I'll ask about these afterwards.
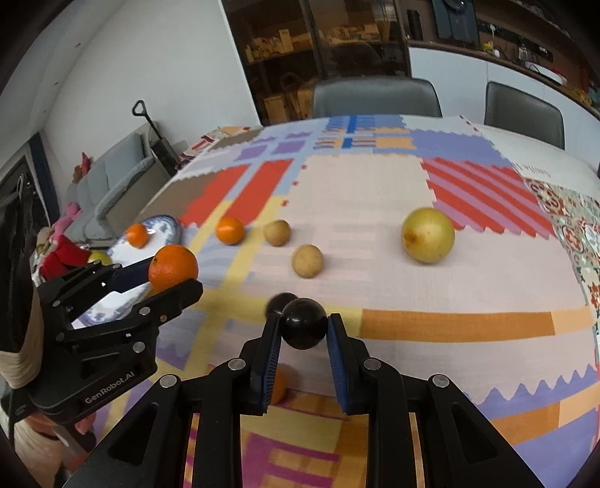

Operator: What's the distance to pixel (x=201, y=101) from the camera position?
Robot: Approx. 1.320 metres.
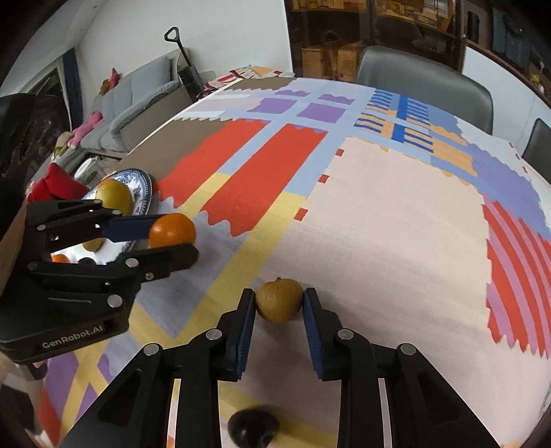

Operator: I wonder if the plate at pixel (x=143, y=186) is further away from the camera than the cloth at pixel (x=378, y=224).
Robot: Yes.
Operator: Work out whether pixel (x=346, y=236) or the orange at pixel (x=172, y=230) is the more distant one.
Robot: Pixel (x=346, y=236).
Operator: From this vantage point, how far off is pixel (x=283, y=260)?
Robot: Approx. 0.154 metres.
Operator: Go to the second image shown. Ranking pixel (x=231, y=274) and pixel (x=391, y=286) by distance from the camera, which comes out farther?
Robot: Pixel (x=231, y=274).
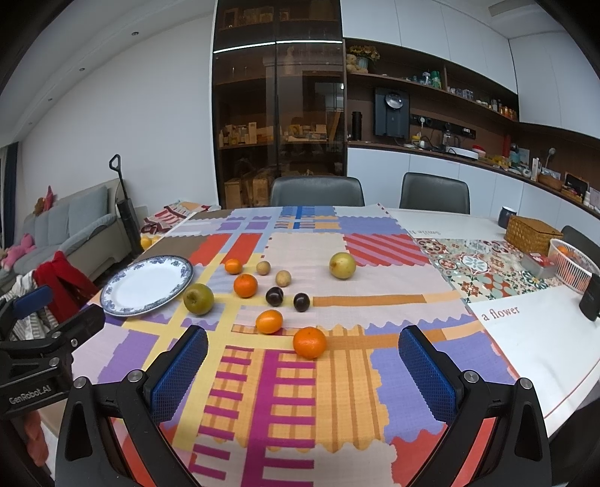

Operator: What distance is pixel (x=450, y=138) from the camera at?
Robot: Approx. 1.351 metres.
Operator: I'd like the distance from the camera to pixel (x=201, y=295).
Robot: Approx. 0.314 metres.
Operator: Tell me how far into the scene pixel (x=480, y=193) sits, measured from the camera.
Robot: Approx. 1.237 metres.
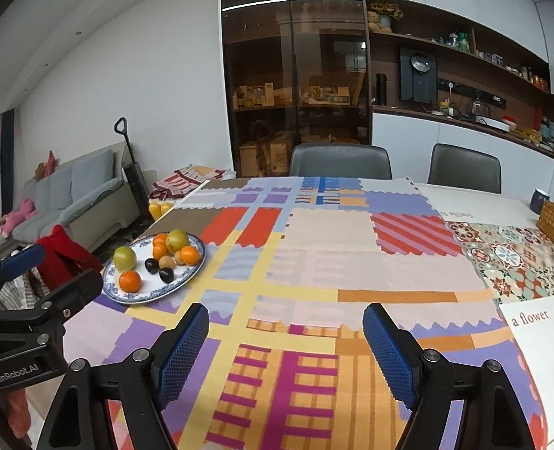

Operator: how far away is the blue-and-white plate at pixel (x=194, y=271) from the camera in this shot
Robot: Approx. 0.376 metres.
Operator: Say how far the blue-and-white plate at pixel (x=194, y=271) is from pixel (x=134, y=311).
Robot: Approx. 0.123 metres.
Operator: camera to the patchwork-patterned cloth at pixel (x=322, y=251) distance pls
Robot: Approx. 0.422 metres.
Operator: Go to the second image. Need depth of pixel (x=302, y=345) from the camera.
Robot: Approx. 0.120 metres.
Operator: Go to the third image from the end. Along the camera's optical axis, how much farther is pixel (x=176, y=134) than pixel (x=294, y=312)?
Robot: Approx. 0.199 metres.
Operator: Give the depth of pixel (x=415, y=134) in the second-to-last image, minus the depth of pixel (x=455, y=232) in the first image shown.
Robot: 1.244 metres.
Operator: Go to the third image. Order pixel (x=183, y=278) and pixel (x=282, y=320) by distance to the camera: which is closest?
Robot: Pixel (x=282, y=320).
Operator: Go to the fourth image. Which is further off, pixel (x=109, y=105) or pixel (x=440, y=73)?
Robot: Pixel (x=109, y=105).
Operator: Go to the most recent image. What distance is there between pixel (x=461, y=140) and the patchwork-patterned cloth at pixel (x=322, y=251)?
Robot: Approx. 1.240 metres.
